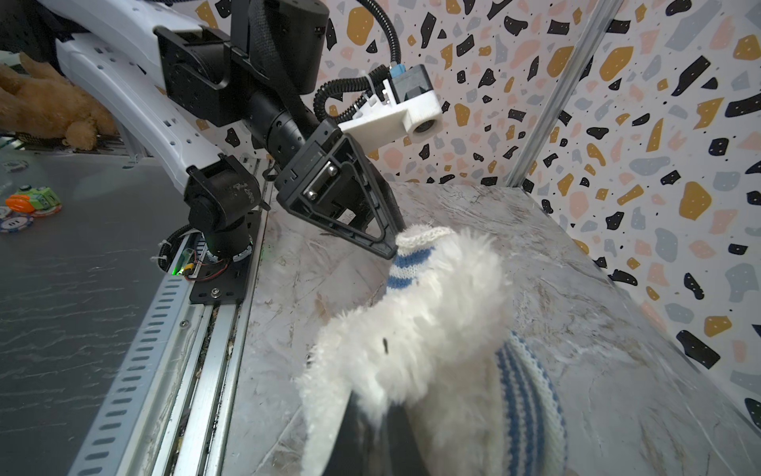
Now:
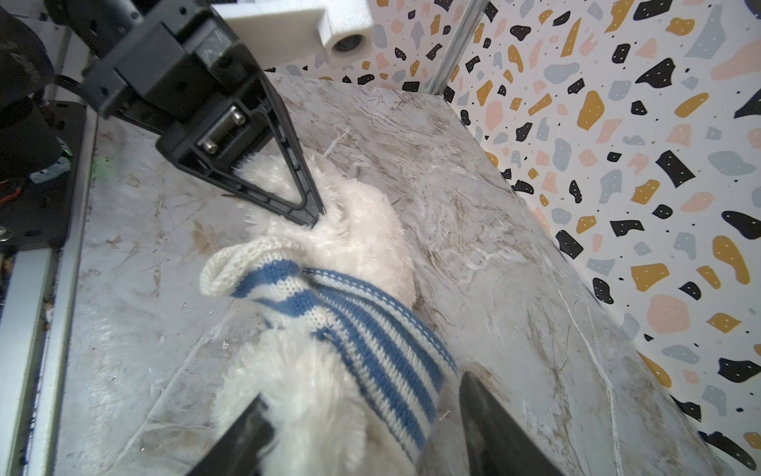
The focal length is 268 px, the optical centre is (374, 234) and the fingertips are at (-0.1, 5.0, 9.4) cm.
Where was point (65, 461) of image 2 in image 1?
[230, 458]
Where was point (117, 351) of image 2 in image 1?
[264, 383]
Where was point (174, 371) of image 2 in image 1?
[297, 407]
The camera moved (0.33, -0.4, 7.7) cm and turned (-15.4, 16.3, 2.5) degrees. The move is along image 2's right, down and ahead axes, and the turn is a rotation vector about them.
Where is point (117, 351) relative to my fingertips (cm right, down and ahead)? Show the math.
Match in image 1: (264, 383)
Lens distortion: small
Without the rotation = (264, 383) rotated by (15.4, -16.3, -2.5) degrees = (186, 321)
Disparity in x = 186 − 117 = 69 px
Pixels from centre = 186 − 374 = -188 px
Depth = (focal length × move right − pixels from centre × move ahead) / disparity = (268 × 0.33 − (-188) × 7.7) / 69 = (88.44 − (-1447.6)) / 69 = 1536.04 / 69 = 22.3 cm
Right of the camera ≈ -21.4 cm
Down from the camera ≈ 9.1 cm
From the fingertips = (right, down, depth) − fingertips = (-21.4, 9.1, 22.3) − (-0.1, 5.0, 9.4) = (-21.3, 4.1, 12.9) cm
Between the fingers? no
